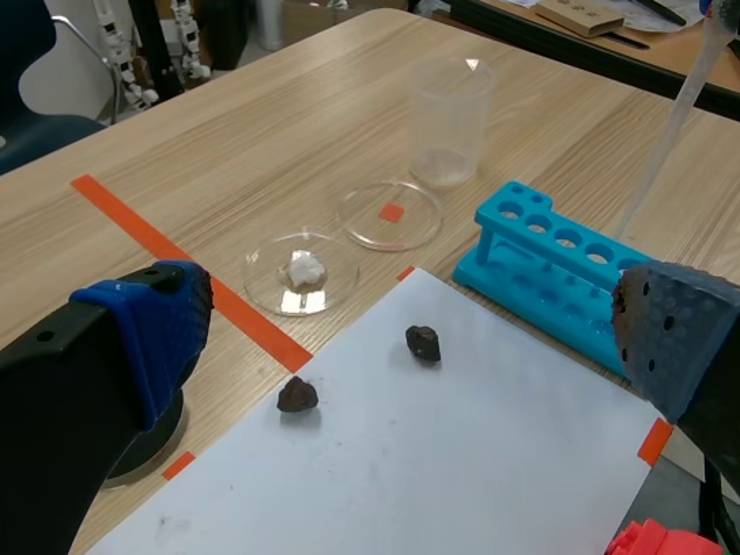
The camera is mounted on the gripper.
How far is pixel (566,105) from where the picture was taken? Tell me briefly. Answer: Pixel (566,105) is at a depth of 624 mm.
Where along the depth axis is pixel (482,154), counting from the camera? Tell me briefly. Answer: The distance between the lens and pixel (482,154) is 553 mm.
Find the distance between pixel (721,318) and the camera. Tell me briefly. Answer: Pixel (721,318) lies at roughly 85 mm from the camera.
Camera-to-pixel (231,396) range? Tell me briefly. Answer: The image puts pixel (231,396) at a depth of 356 mm.
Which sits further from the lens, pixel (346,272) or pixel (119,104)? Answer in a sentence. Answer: Comparing pixel (119,104) with pixel (346,272), the object at greater depth is pixel (119,104).
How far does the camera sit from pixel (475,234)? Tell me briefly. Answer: In camera coordinates, pixel (475,234) has a depth of 469 mm.
